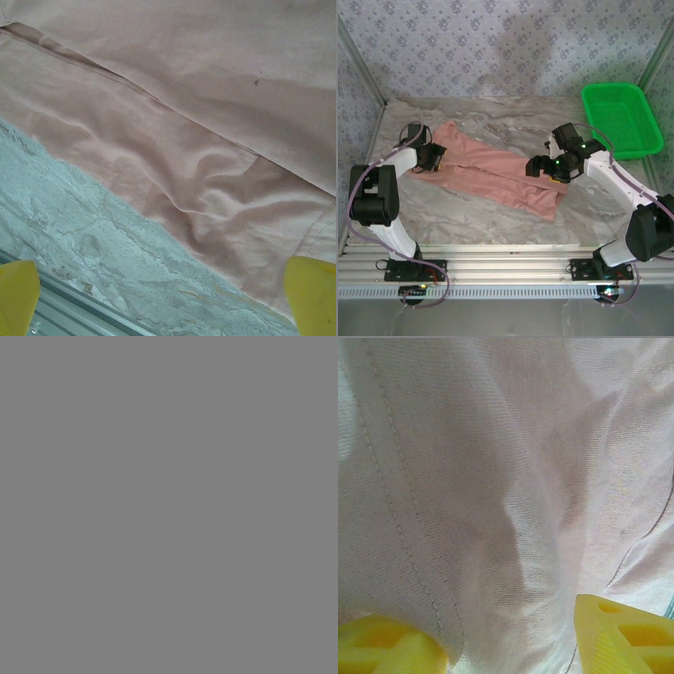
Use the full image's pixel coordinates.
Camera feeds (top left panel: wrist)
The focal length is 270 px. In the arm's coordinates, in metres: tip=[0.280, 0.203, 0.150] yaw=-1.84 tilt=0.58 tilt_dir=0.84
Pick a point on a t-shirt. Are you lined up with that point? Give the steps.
T-shirt: pixel (214, 105)
Going straight down, the gripper lands at: (247, 185)
Offset right in the picture ~ -0.024 m
Offset up in the picture ~ 0.059 m
Picture right, in the arm's axes = (cos(yaw), sin(yaw)) = (cos(-1.84), sin(-1.84)) = (-0.266, -0.964)
Picture up, in the arm's axes = (-sin(yaw), cos(yaw)) = (0.964, -0.266)
Move = offset right * picture right + offset up * picture up = -0.024 * (-0.266, -0.964) + 0.059 * (0.964, -0.266) = (0.063, 0.007) m
New position = tip + move = (0.280, 0.203) + (0.063, 0.007) = (0.343, 0.210) m
Length of the move = sqrt(0.063**2 + 0.007**2) = 0.063 m
Lined up (within 0.02 m)? 0.063 >= 0.02, so no
